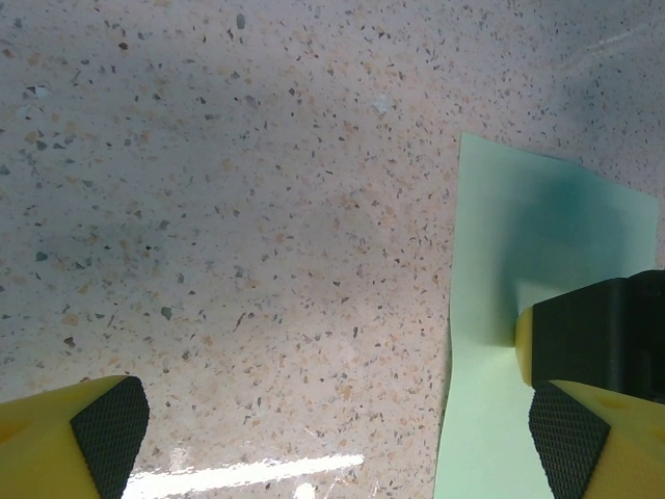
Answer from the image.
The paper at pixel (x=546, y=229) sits 22.3 cm from the camera.
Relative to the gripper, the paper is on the right.
